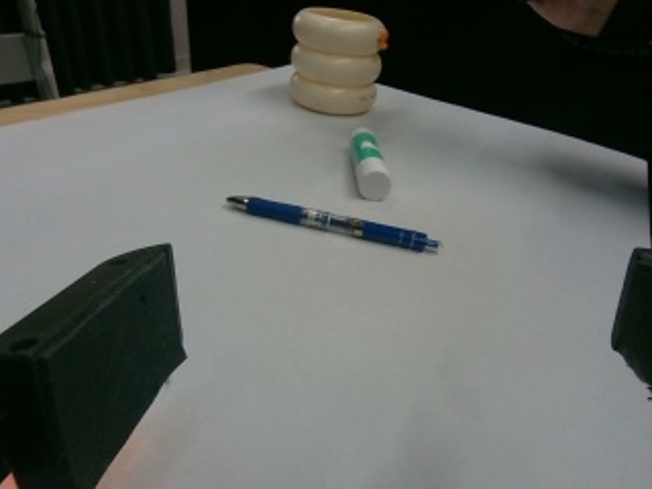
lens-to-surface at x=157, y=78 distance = 252.3 cm.
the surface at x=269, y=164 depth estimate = 38.1 cm.
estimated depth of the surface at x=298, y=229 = 30.1 cm.
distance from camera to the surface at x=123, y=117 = 43.5 cm.
